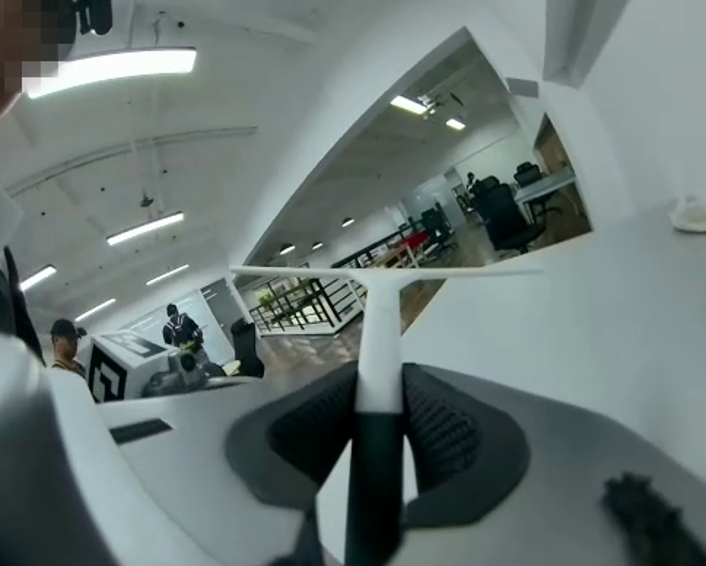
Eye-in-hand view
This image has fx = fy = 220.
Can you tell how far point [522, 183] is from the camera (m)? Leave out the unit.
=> 3.19
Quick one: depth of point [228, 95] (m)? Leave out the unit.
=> 1.96
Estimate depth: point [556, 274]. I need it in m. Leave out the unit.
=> 0.48
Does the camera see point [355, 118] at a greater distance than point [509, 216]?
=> No
